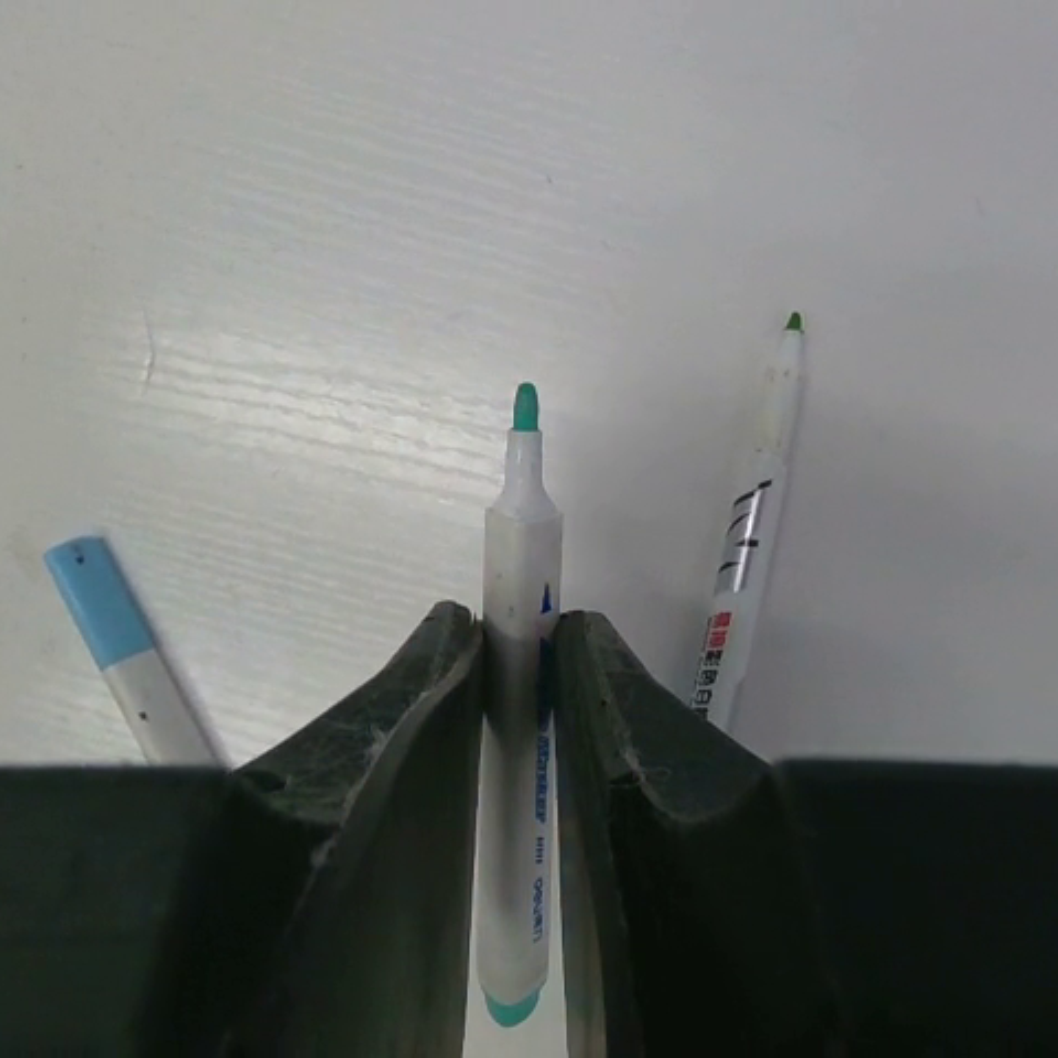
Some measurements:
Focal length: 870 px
If a laser pointer's dot moved from the white pen at (752, 519) to the light-blue pen cap at (87, 574) on a screen displaying this picture, would it travel right or left?
Options: right | left
Answer: left
Printed on a clear overhead transparency and flipped over, which side of the light-blue pen cap at (87, 574) would the white pen at (752, 519) show up on, left or right?
Options: left | right
Answer: left
After spinning the image half a turn, is the blue-ended pen at (159, 717) on the right-hand side?
Options: yes | no
Answer: yes
